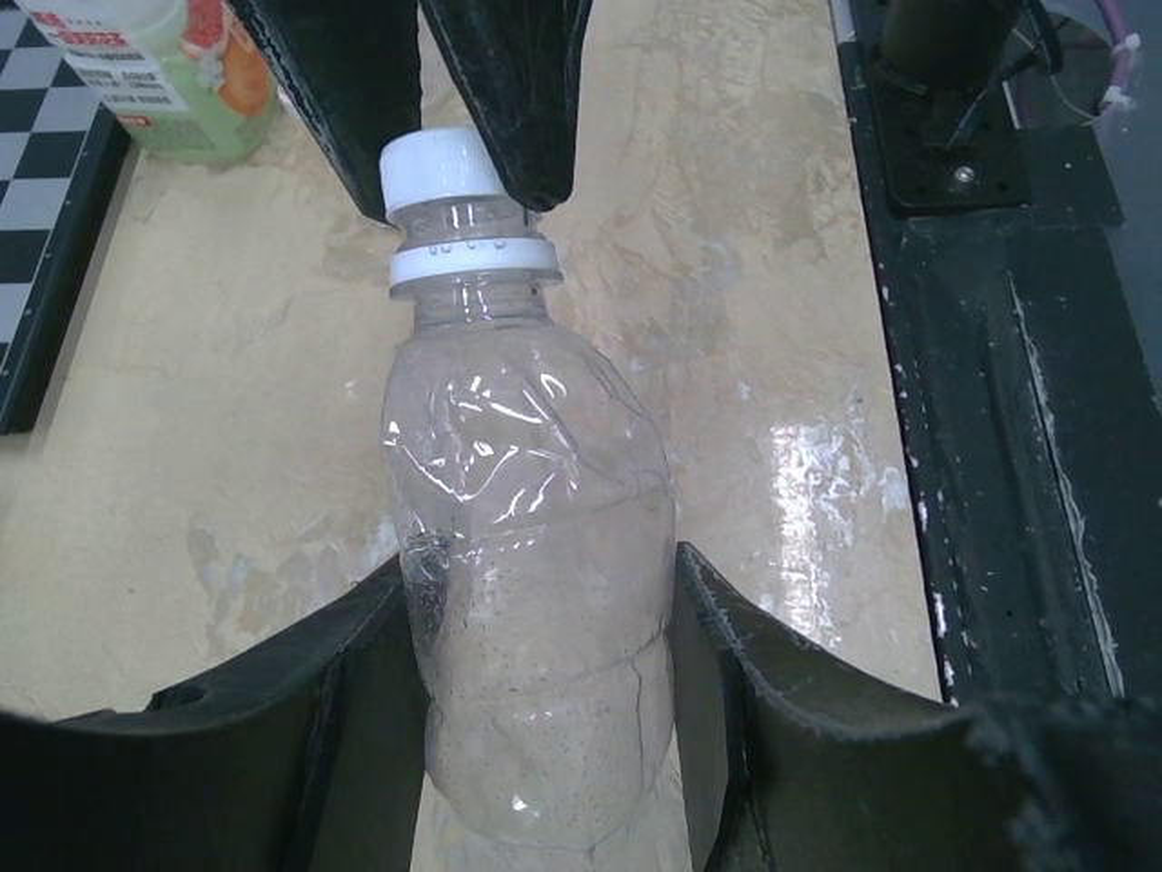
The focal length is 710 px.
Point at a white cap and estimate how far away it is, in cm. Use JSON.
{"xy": [442, 162], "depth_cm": 11.7}
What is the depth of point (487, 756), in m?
0.107
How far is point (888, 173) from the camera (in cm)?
37.1
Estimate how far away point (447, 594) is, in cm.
10.8
